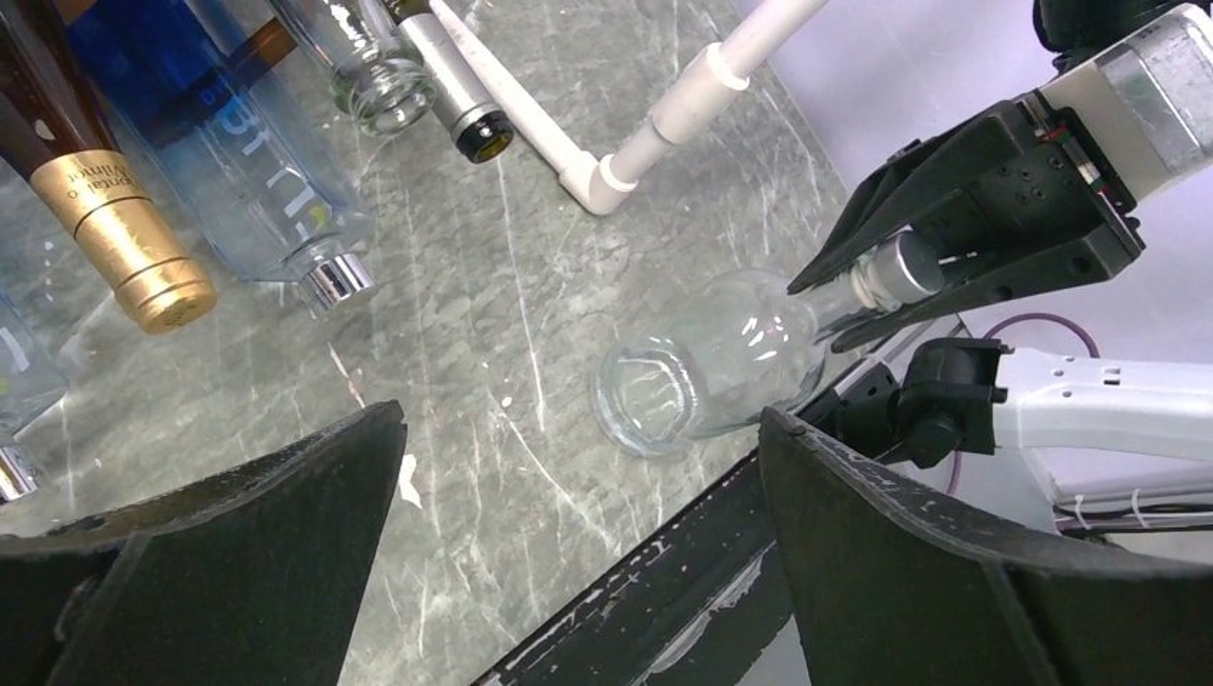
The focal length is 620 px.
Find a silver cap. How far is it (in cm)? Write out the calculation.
Pixel: (339, 279)
Opposite edges: (313, 292), (363, 266)
Span in pixels = sqrt((363 - 313)**2 + (292 - 266)**2) = 56 px
Actual span ~ 2.7 cm
Depth = focal length * actual span / span in pixels = 620 * 2.7 / 56 = 29.9 cm
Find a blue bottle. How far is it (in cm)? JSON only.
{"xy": [259, 182], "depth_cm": 29.8}
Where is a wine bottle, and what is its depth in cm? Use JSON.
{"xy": [60, 150], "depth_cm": 21.0}
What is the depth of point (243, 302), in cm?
36.0
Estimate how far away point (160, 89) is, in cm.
33.8
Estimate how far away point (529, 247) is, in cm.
47.2
